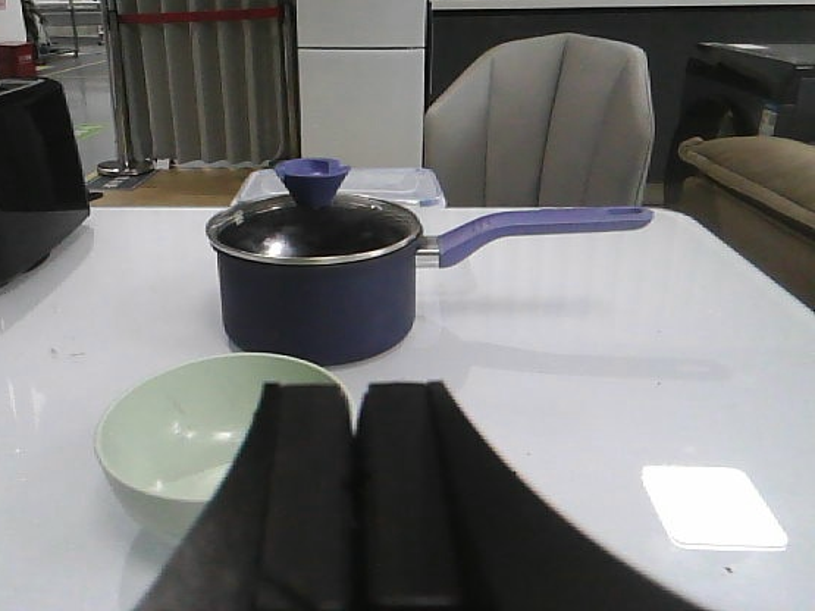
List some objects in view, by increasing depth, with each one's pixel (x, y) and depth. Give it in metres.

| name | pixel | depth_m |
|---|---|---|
| white square | [721, 508] | 0.400 |
| light green bowl | [165, 447] | 0.444 |
| dark blue saucepan | [314, 273] | 0.518 |
| beige chair | [558, 119] | 1.539 |

